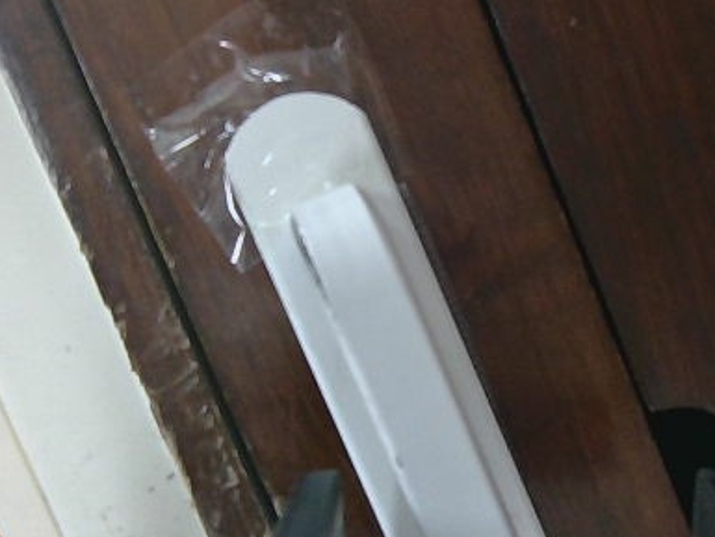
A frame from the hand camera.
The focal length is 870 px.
What's the depth to pixel (368,67)? In m, please. -> 0.174
Checking: how far is pixel (624,515) from pixel (229,249)? In m, please. -> 0.098
Not the pixel distance, the real one: how far is pixel (368,67) from pixel (130,396)? In m, please. -> 0.080
Find the distance between pixel (624,515) and the camera. In m, please. -> 0.176
Please compute the straight-line distance between pixel (426,13) and pixel (32,515). In m, please. -> 0.127
